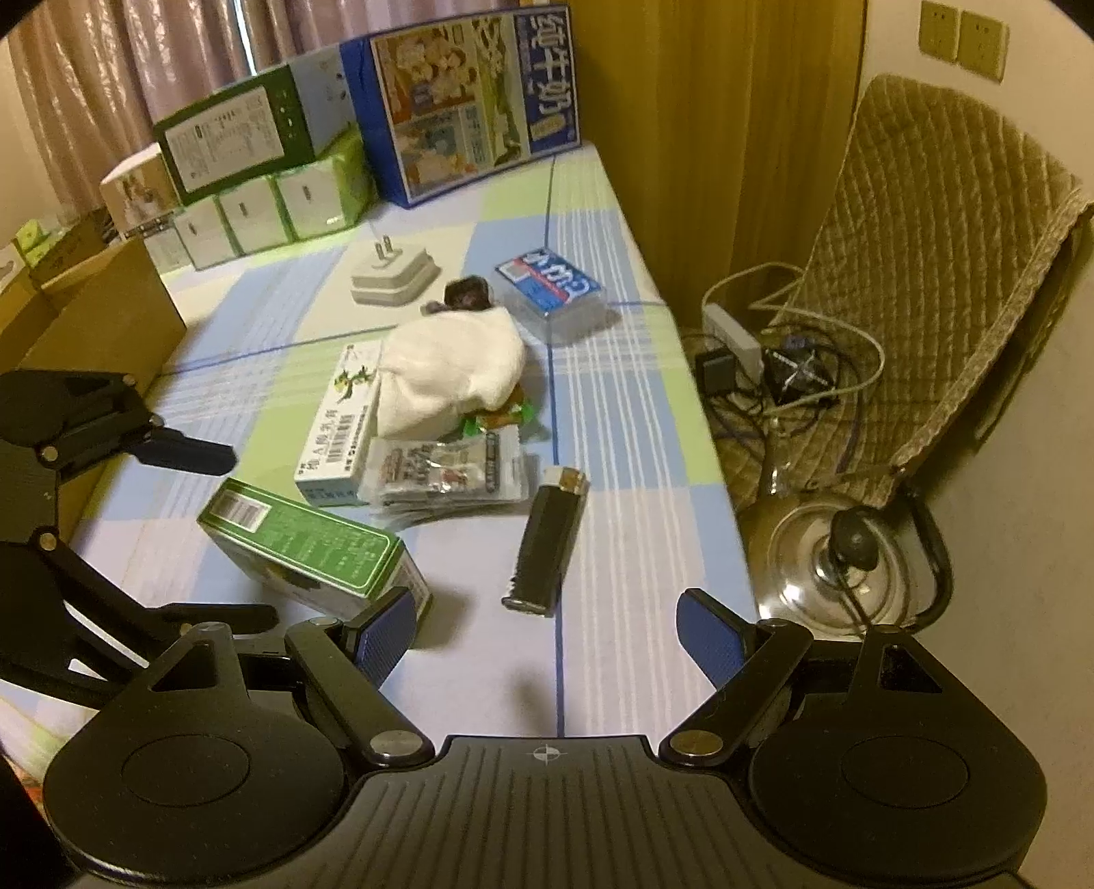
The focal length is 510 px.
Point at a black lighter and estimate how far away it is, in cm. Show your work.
Position in the image: (548, 541)
Opposite edges: (524, 533), (573, 548)
Apparent span = sqrt((573 - 524)**2 + (548 - 533)**2) = 51 px
Physical span ~ 2.7 cm
Distance = focal length * physical span / apparent span = 510 * 2.7 / 51 = 27.0 cm
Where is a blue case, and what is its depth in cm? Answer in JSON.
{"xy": [551, 287], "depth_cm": 35.3}
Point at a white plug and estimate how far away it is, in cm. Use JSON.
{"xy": [394, 270], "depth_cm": 39.6}
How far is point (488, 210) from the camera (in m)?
0.51
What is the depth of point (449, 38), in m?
0.41
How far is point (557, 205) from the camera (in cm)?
50.1
